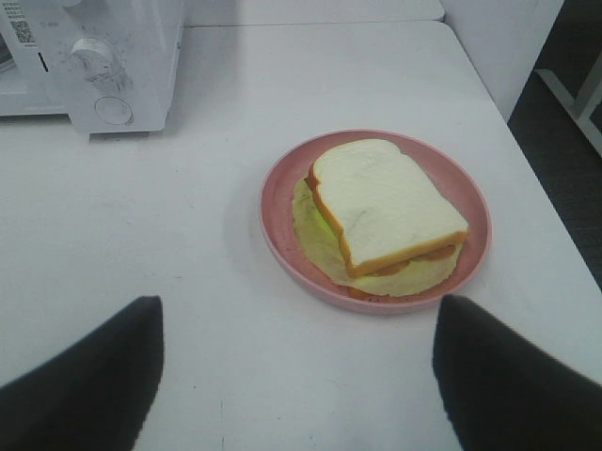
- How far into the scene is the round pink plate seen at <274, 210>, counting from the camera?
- ~449 millimetres.
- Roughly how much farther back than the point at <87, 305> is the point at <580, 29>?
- ~1733 millimetres.
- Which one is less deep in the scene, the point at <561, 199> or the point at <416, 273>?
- The point at <416, 273>.
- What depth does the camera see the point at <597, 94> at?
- ~1608 millimetres.
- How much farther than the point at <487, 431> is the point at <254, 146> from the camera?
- ~433 millimetres.
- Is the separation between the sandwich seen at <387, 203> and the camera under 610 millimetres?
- Yes.
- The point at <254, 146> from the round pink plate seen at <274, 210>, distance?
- ~110 millimetres.
